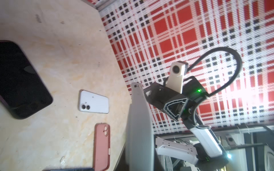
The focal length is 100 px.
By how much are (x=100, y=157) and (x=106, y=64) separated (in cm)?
39.7

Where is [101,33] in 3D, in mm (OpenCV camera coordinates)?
(-218, -284, 568)

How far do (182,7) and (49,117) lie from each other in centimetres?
73.8

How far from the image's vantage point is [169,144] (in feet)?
1.536

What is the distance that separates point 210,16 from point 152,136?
2.337ft

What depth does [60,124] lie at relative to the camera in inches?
10.41

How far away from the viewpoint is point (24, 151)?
0.642 feet

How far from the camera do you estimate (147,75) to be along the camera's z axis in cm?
71.0

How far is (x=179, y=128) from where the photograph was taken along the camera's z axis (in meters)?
0.775

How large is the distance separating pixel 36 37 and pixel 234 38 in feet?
2.804

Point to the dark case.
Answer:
(22,80)

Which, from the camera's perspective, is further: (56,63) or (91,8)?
(91,8)

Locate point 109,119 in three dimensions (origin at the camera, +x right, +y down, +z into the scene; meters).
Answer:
(-0.136, 0.151, 0.445)

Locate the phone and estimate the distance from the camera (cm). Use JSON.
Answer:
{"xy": [97, 102], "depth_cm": 39.4}

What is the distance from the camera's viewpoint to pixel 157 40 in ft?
2.041

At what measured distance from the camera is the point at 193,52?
59.4 centimetres

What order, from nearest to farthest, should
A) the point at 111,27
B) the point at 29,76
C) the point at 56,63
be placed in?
1. the point at 29,76
2. the point at 56,63
3. the point at 111,27

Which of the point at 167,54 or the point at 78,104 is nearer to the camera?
the point at 78,104

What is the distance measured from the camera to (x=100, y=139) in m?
0.366
